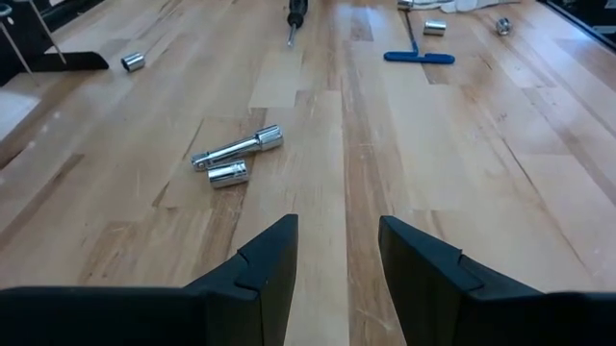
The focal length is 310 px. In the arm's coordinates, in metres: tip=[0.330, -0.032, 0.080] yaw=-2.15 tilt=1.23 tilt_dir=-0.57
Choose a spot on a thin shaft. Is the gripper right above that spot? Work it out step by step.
Thin shaft: at (26, 66)
Spot straight below the gripper: (335, 325)
Gap right in the image ≈ -0.301 m
Gap up in the image ≈ 0.238 m
Image right, in the arm's axes = (cos(yaw), sin(yaw)) = (cos(-2.15), sin(-2.15)) = (-0.547, -0.837)
Image up, in the arm's axes = (-sin(yaw), cos(yaw)) = (0.837, -0.547)
Move = gap right × image right + gap up × image up = -0.301 × (-0.547, -0.837) + 0.238 × (0.837, -0.547) = (0.364, 0.122) m
Goal = tip + move = (0.330, -0.032) + (0.364, 0.122) = (0.694, 0.090) m
Length of the move = √(0.364² + 0.122²) = 0.384 m
Lined up (within 0.02 m)? 0.384 ≥ 0.02, so no
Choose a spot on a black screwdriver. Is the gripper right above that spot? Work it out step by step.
Black screwdriver: at (295, 18)
Spot straight below the gripper: (335, 325)
Gap right in the image ≈ -0.032 m
Gap up in the image ≈ 0.384 m
Image right, in the arm's axes = (cos(yaw), sin(yaw)) = (cos(-2.15), sin(-2.15)) = (-0.547, -0.837)
Image up, in the arm's axes = (-sin(yaw), cos(yaw)) = (0.837, -0.547)
Move = gap right × image right + gap up × image up = -0.032 × (-0.547, -0.837) + 0.384 × (0.837, -0.547) = (0.339, -0.183) m
Goal = tip + move = (0.330, -0.032) + (0.339, -0.183) = (0.669, -0.215) m
Length of the move = √(0.339² + (-0.183)²) = 0.385 m
Lined up (within 0.02 m)? 0.385 ≥ 0.02, so no
